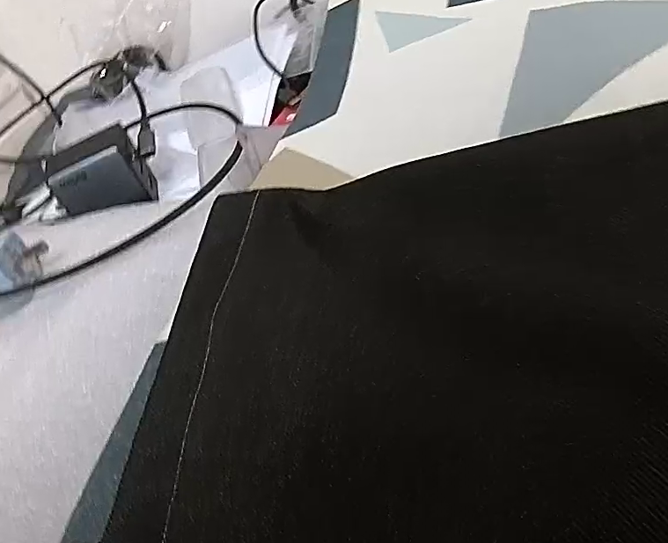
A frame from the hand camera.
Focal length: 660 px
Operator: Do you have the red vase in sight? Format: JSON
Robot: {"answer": false}
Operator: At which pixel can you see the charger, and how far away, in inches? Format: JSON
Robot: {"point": [95, 178], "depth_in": 15}
